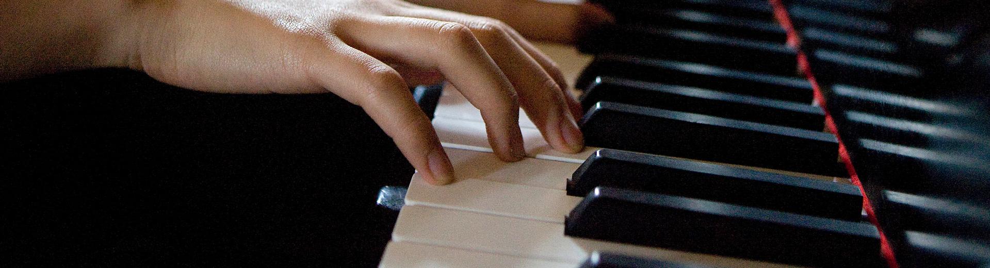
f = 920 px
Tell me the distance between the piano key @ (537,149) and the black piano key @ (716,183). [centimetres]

6.3 centimetres

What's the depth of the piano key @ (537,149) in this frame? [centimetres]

30.9 centimetres

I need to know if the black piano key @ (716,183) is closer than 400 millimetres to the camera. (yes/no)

yes

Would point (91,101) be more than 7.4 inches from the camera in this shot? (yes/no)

yes

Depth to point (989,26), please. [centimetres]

25.3 centimetres

